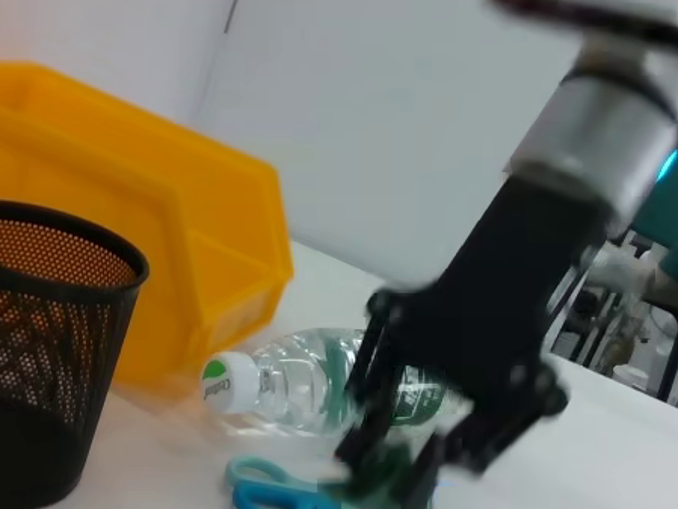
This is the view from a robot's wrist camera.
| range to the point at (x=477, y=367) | 0.359 m. |
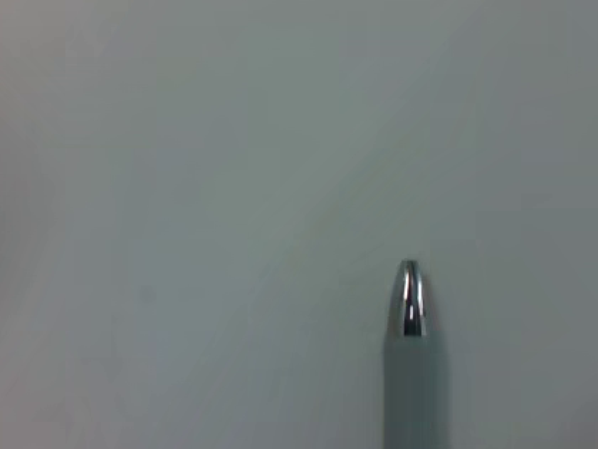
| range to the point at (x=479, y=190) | 0.202 m. |
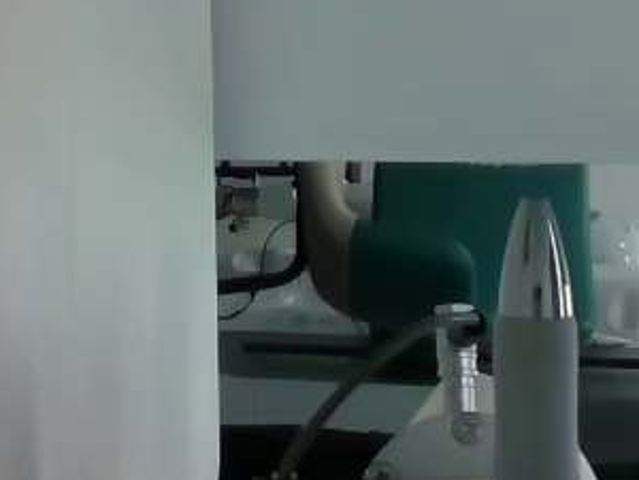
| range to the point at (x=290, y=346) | 2.116 m. |
